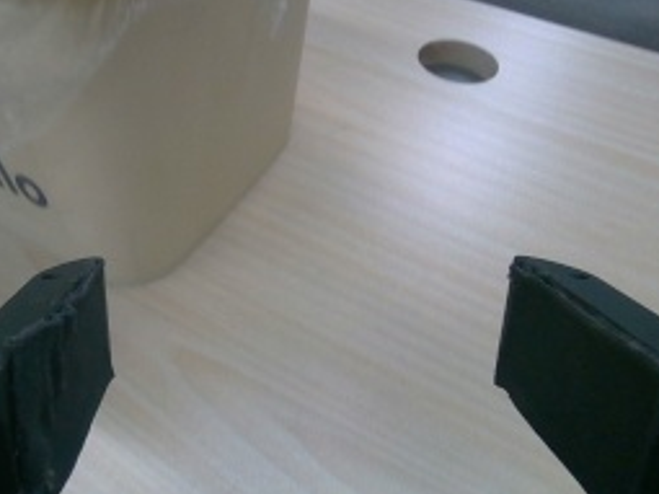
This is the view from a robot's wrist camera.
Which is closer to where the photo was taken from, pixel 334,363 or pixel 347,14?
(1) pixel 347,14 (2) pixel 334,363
(2)
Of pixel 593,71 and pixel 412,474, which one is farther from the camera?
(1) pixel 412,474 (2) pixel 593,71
(2)
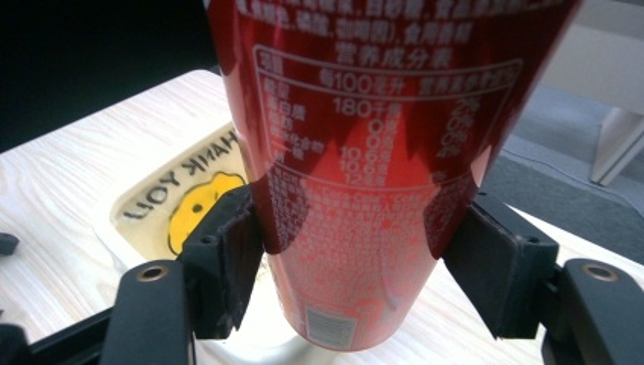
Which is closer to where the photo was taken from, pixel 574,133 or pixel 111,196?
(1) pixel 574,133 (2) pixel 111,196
(2)
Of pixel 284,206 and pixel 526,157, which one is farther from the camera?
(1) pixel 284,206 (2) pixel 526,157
(2)
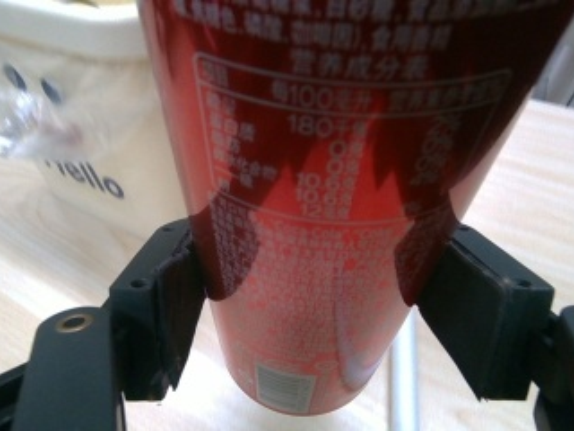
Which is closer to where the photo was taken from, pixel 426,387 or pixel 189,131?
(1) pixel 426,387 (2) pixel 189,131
(2)
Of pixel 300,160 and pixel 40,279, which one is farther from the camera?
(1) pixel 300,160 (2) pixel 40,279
(2)
